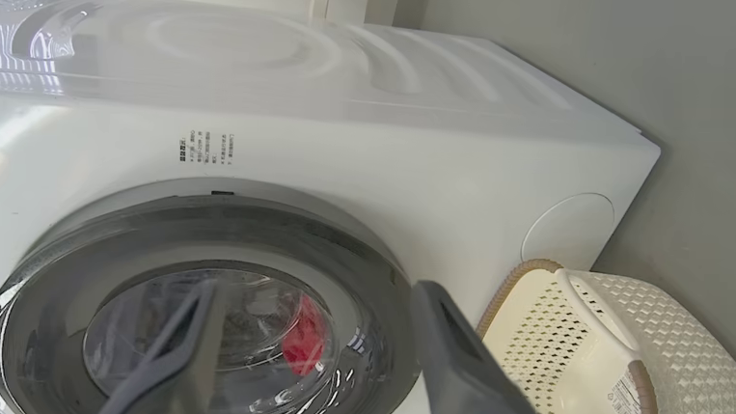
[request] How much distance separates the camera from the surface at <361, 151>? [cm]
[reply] Around 44.2 cm
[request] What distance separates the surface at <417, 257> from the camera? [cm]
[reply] Around 52.7 cm
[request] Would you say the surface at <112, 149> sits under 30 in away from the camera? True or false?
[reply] True
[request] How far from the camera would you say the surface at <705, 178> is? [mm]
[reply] Around 517 mm
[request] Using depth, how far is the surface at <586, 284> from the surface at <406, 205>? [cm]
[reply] Around 18.6 cm
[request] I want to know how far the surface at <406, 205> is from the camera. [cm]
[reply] Around 48.7 cm
